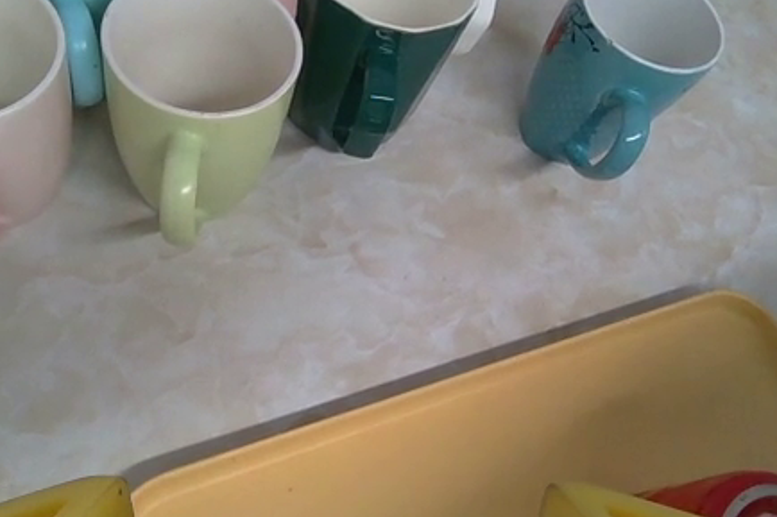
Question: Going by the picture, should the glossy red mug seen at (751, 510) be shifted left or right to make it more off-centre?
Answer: right

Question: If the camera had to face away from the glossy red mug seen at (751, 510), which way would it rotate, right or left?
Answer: left

